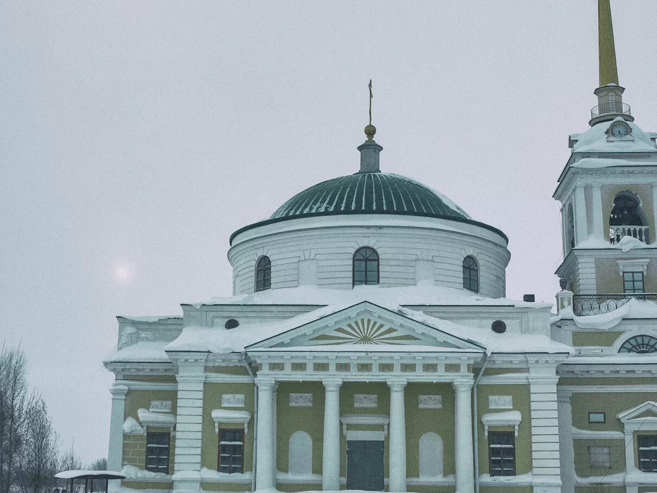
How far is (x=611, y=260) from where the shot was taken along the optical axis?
3364 cm

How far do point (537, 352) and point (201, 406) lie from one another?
1066 cm

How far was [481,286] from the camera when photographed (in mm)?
35057

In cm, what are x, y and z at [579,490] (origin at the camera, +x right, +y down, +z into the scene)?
(826, 801, 3070)

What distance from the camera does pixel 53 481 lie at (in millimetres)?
55464

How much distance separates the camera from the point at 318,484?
94.9ft

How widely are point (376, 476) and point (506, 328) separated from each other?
6.38 meters

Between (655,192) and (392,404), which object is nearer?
(392,404)

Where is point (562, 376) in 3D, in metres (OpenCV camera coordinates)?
(7.89, 4.39, 31.42)

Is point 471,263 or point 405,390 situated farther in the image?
point 471,263

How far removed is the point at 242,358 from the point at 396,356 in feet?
16.5

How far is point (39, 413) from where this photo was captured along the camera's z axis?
172 ft

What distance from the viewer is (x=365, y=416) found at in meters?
29.6

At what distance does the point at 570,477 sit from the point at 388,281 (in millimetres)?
9006

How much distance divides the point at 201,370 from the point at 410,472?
727cm

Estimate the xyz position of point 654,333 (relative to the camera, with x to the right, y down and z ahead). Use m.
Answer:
(11.17, 2.98, 31.90)

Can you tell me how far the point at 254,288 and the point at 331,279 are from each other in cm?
349

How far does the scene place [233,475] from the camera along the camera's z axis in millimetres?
29064

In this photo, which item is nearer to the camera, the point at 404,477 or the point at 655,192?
the point at 404,477

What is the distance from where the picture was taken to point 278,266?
34704 millimetres

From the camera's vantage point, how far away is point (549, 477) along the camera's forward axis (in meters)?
28.5
